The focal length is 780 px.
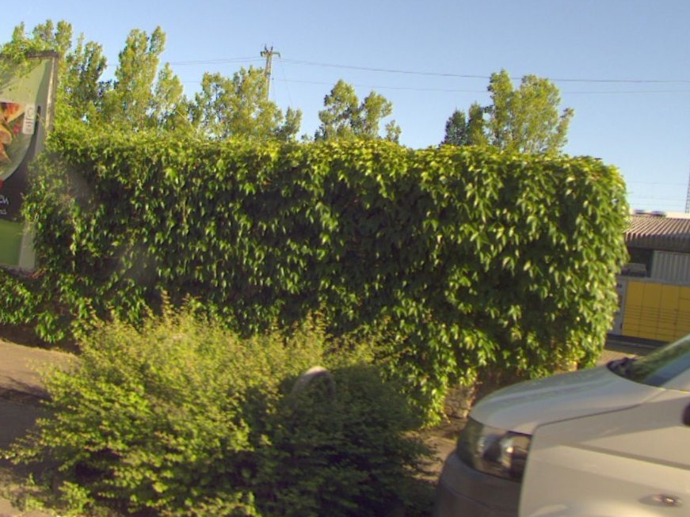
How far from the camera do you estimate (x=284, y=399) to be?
4668mm

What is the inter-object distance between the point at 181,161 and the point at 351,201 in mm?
1983

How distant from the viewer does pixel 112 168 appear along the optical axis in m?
8.62

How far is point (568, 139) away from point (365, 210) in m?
19.1

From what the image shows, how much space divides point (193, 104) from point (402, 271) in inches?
1073

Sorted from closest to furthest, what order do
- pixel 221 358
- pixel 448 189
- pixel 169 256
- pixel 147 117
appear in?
pixel 221 358
pixel 448 189
pixel 169 256
pixel 147 117

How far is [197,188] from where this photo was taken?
8.17m

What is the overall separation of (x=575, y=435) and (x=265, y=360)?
8.31ft

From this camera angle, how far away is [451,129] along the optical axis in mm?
26894

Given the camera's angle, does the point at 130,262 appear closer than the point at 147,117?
Yes

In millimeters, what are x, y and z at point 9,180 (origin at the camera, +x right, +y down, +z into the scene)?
(-4308, -962, 9538)

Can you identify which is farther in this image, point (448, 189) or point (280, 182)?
point (280, 182)

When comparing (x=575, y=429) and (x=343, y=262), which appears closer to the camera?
(x=575, y=429)

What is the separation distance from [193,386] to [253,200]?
3.41 m

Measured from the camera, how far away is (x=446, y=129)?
26.9 meters

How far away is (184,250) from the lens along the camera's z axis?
822cm

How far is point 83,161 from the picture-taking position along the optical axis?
8814 millimetres

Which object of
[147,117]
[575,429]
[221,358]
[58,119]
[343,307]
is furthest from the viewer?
[147,117]

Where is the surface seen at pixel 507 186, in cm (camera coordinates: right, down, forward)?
(136, -59, 701)

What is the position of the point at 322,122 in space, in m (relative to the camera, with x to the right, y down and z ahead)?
(-0.90, -4.72, 28.41)

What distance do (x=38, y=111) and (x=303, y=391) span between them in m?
6.65

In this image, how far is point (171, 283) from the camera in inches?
335

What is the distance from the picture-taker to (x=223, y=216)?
8.06 m
